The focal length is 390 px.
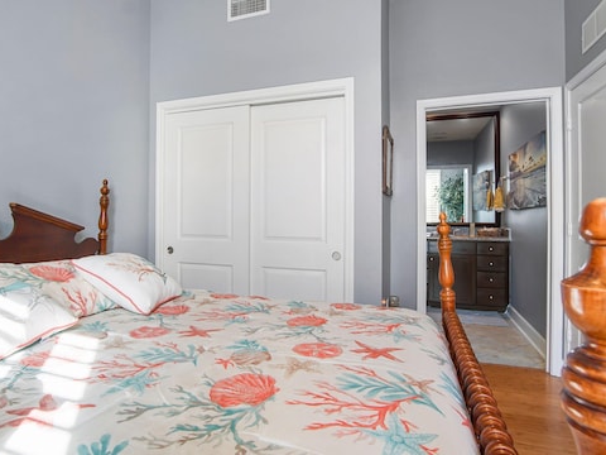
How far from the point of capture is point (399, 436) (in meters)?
0.73

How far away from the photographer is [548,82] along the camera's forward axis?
303 cm

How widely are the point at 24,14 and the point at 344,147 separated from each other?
79.2 inches

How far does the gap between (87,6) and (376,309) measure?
259cm

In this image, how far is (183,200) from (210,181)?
28 centimetres

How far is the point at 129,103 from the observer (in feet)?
9.35

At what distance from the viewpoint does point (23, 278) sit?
1.40 metres

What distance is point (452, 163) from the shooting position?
6178mm

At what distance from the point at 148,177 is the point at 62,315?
6.62 ft

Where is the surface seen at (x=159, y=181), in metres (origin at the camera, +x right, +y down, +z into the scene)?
(-1.18, -0.38, 3.09)

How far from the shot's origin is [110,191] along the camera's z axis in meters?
2.67

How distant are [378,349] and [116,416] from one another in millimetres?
759

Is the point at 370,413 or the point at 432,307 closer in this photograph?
the point at 370,413

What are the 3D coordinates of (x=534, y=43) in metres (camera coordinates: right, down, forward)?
(1.73, -1.38, 3.05)

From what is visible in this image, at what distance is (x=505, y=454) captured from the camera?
26.6 inches

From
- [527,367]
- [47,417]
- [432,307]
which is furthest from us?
[432,307]

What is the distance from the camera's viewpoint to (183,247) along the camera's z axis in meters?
3.07

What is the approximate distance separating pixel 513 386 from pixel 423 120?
6.94ft

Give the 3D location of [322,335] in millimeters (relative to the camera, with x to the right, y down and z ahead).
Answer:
(65, 378, 1368)

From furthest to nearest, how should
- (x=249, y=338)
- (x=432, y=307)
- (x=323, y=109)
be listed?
1. (x=432, y=307)
2. (x=323, y=109)
3. (x=249, y=338)

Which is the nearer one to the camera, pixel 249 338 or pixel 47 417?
pixel 47 417

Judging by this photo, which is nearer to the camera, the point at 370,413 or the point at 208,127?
the point at 370,413

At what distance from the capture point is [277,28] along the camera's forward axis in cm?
279
